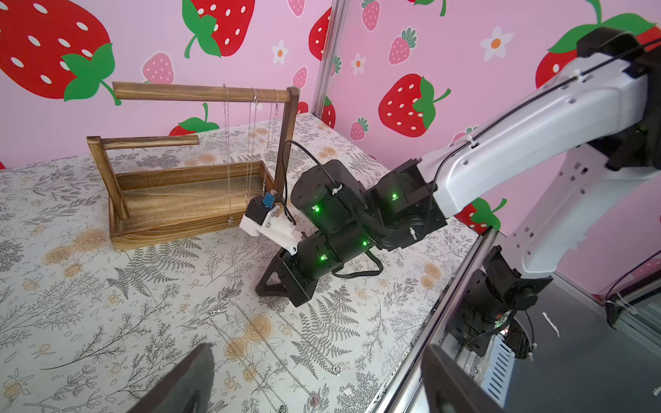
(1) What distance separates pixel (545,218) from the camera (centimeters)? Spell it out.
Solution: thirty-six centimetres
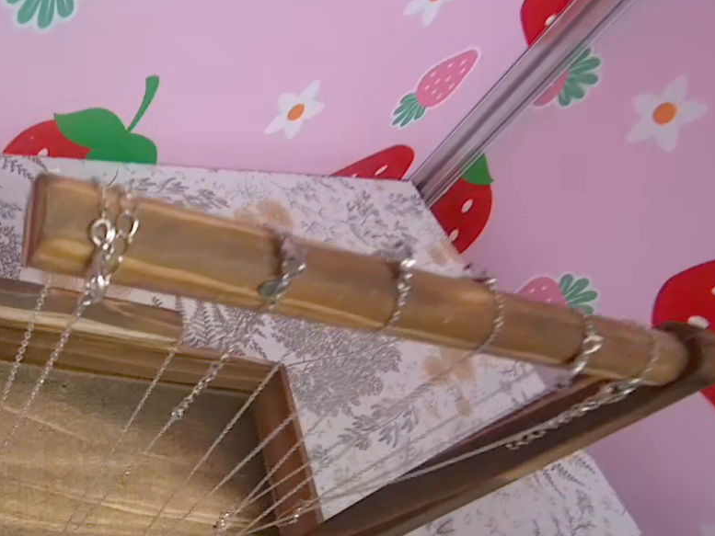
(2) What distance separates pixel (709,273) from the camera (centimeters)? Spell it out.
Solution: seventy-one centimetres
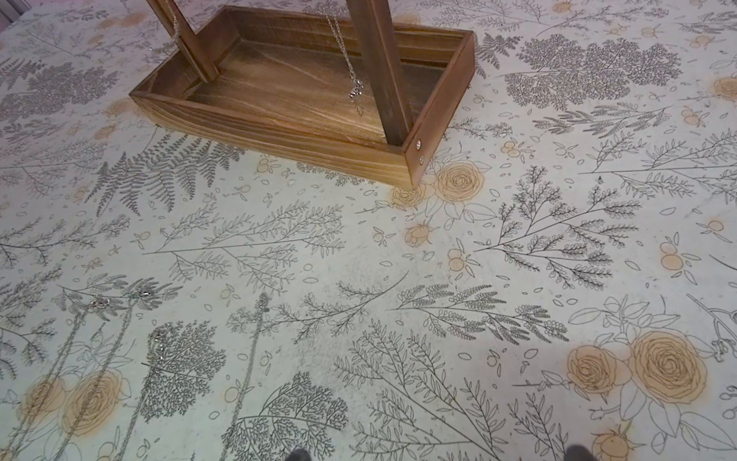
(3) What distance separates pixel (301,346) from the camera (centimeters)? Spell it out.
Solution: twenty-six centimetres
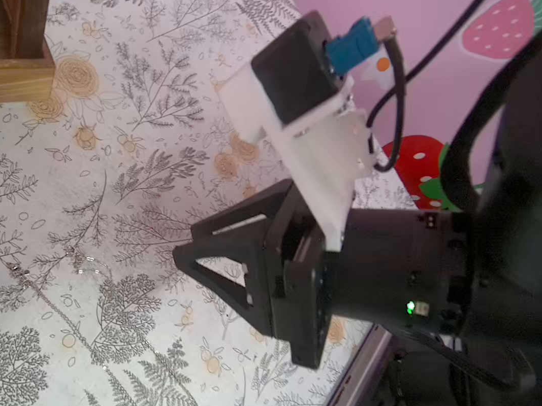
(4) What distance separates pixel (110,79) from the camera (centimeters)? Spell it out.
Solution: twenty-nine centimetres
